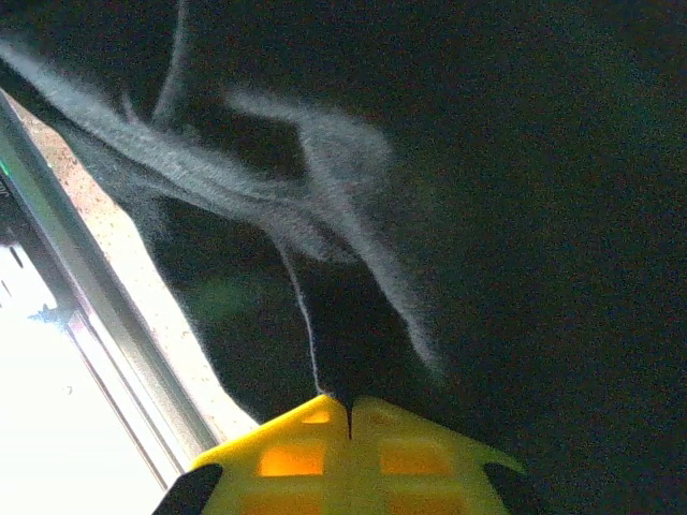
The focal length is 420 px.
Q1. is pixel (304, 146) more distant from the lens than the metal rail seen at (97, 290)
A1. No.

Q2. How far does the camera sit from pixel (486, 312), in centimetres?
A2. Roughly 9.3 cm.

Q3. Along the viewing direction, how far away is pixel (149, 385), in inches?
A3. Roughly 9.0 in.

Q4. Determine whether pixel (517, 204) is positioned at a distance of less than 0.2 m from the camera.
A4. Yes.

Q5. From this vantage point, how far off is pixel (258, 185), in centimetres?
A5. Roughly 11.4 cm.

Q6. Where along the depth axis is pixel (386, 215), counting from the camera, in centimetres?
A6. Roughly 9.5 cm.

